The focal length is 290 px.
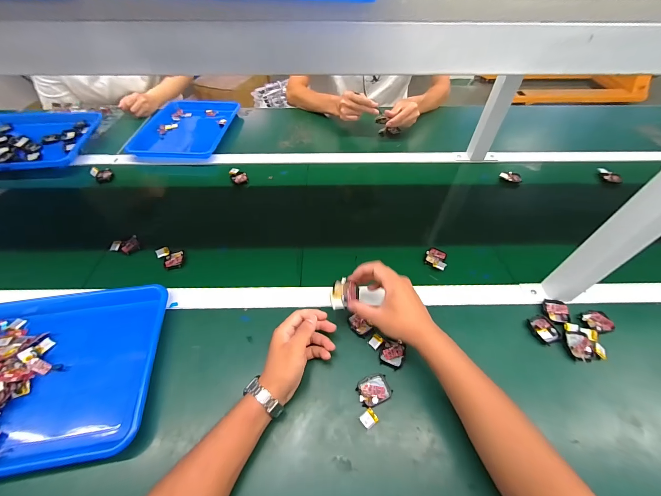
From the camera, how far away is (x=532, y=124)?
1.165 m

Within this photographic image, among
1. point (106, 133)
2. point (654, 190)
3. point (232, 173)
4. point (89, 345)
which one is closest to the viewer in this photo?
point (654, 190)

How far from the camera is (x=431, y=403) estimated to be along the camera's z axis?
0.408m

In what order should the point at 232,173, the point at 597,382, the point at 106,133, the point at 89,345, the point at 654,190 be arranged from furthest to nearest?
the point at 106,133
the point at 232,173
the point at 89,345
the point at 597,382
the point at 654,190

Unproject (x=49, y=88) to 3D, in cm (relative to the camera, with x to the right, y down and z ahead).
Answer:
(-92.8, -52.5, 94.2)

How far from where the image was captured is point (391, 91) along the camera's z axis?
101.4cm

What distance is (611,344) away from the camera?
56.9 centimetres

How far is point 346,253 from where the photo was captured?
625mm

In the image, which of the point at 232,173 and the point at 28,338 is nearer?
the point at 28,338

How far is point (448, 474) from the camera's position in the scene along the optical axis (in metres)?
0.357

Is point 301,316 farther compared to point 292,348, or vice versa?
point 301,316

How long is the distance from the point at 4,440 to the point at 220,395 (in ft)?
0.902

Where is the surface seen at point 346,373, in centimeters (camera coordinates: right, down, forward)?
(2.5, 19.3, 44.0)

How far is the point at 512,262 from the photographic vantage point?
1.956 ft

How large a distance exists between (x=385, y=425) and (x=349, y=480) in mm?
79

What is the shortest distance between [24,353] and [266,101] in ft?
4.947

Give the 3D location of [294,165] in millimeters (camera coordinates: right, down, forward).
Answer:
(-96, -219, 759)

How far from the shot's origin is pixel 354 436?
1.272 feet

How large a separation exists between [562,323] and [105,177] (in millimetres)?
1035

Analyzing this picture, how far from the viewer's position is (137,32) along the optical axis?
24.2 centimetres

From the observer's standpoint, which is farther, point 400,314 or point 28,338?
point 28,338

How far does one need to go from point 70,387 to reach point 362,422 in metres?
0.438

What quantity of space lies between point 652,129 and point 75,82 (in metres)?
1.730
